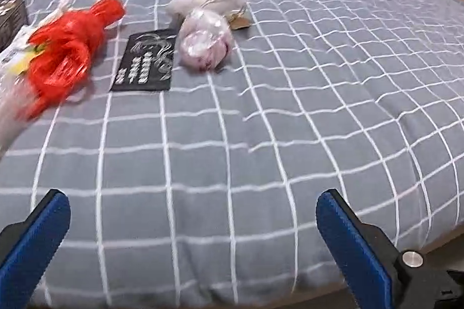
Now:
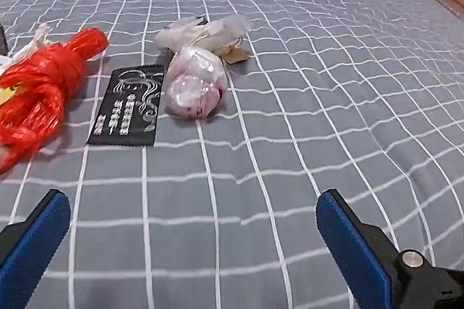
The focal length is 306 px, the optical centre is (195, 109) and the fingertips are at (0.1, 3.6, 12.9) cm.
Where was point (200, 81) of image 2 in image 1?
[210, 35]
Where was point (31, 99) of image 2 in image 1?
[59, 55]
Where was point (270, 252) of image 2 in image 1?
[275, 173]
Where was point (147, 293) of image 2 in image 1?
[167, 206]
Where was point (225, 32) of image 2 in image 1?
out of view
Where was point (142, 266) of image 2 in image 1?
[162, 183]
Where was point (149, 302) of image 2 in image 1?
[169, 215]
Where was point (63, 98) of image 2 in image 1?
[88, 53]
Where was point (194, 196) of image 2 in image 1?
[207, 127]
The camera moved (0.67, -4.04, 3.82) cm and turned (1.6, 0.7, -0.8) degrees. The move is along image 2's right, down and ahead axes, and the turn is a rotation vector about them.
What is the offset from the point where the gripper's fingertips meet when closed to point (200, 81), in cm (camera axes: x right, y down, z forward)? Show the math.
Same point in image 1: (210, 35)
Lens distortion: small
Without the rotation = (210, 35) rotated by (-1.6, -0.7, 0.8) degrees = (207, 44)
Parallax in y = 44 − 81 = -37 px
Pixels from centre = 44 − 109 = -65 px
Depth = (focal length × move down − pixels from centre × move ahead) ÷ parallax = (306 × (-4.04) − (-65) × 3.82) ÷ (-37) = (-1236.24 − (-248.3)) ÷ (-37) = -987.94 ÷ (-37) = 26.7 cm
Right of the camera = (x − centre x) × depth ÷ focal length = (200 − 195) × 26.7 ÷ 306 = 0.4 cm
Down from the camera = (y − centre y) × depth ÷ focal length = (81 − 109) × 26.7 ÷ 306 = -2.4 cm
Offset = (right, down, depth) − fingertips = (0.4, -2.4, 26.7) − (0.1, 3.6, 12.9) = (0.3, -6.0, 13.8) cm
If I closed now, would that point be between the fingertips? no
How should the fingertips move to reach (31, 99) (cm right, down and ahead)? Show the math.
Same point in image 1: (59, 55)
Lens distortion: too large to triangulate
Estimated depth ≈ 24.8 cm
Right of the camera ≈ -14.8 cm
Down from the camera ≈ -1.0 cm
Offset = (right, down, depth) − fingertips = (-14.8, -1.0, 24.8) − (0.1, 3.6, 12.9) = (-14.9, -4.6, 11.9) cm
If I closed now, would that point be between the fingertips? no
